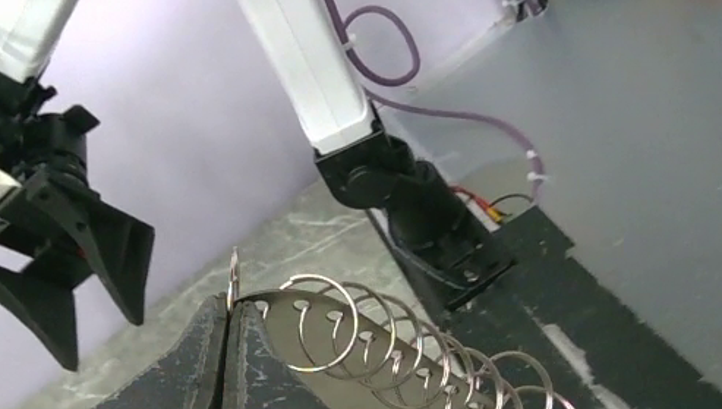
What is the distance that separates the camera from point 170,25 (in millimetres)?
737

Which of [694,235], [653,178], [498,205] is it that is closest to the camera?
[694,235]

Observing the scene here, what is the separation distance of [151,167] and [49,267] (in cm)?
34.5

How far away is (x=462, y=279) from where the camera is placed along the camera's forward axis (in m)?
0.55

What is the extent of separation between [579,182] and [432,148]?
0.643 feet

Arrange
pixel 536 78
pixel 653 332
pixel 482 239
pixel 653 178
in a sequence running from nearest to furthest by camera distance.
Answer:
pixel 653 332, pixel 653 178, pixel 482 239, pixel 536 78

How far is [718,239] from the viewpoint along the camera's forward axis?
46.7 centimetres

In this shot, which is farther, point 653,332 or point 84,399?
point 84,399

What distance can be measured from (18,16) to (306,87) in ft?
0.71

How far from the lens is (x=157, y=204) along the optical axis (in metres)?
0.83

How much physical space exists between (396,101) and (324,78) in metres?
0.37

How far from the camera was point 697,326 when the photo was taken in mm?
428

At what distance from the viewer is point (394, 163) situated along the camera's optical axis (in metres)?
0.54

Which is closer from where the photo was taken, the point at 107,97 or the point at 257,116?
the point at 107,97

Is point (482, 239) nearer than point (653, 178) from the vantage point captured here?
No

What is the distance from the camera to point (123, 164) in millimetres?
793

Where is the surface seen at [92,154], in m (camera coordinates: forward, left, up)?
(0.775, 0.344, 0.065)

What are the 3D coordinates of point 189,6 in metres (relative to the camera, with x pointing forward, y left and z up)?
(0.734, 0.203, 0.233)

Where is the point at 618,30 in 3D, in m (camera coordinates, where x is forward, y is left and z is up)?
(0.703, -0.258, 0.177)

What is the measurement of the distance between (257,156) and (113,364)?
1.117 ft

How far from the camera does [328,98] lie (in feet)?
1.65

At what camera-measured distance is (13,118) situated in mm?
460

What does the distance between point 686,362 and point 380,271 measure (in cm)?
28.9
